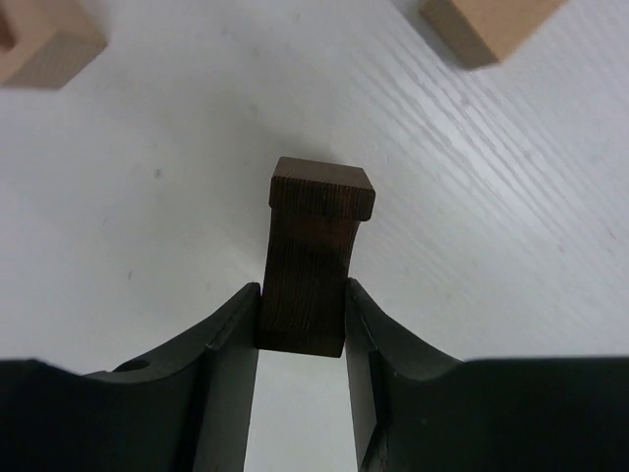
If I drew a straight line from pixel column 331, row 81 to pixel column 189, row 398, how long would it be (centimetres)? Round it.
Around 12 centimetres.
What's the camera depth reading for pixel column 89, row 127 (centimetres)? Round it.
Depth: 16 centimetres.
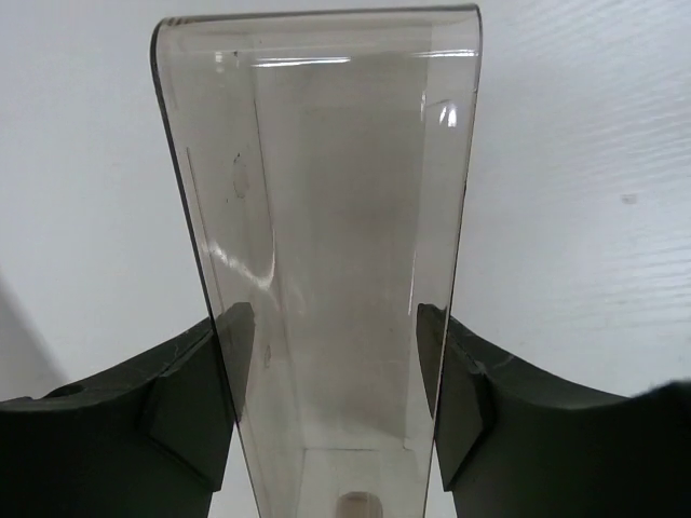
If I drew a straight line from pixel column 474, row 219 to pixel column 50, row 254, how long would it be (centimetres)? Round it.
Around 32 centimetres.
What's the camera depth reading for pixel column 627, row 181 (centimetres)? Round it.
Depth: 15 centimetres.
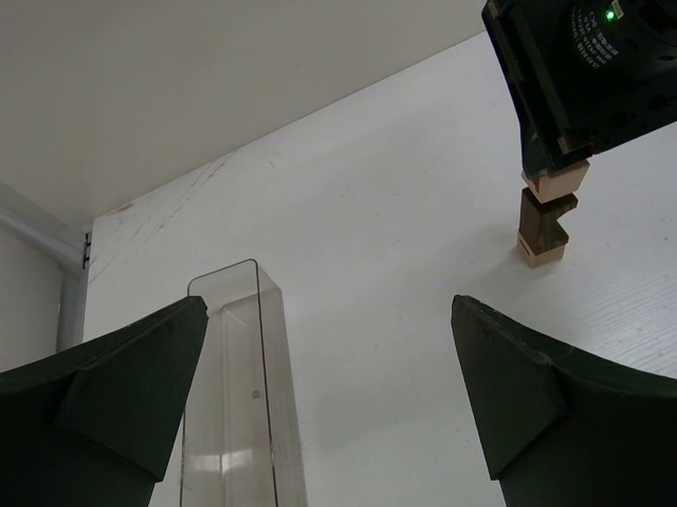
If I drew a straight line from pixel column 36, row 36 to pixel column 556, row 125, how long would it be (centimetres)? Round it.
Around 50 centimetres.
What's the camera depth reading for pixel column 236, row 455 (centimetres)? Round it.
Depth: 37 centimetres.
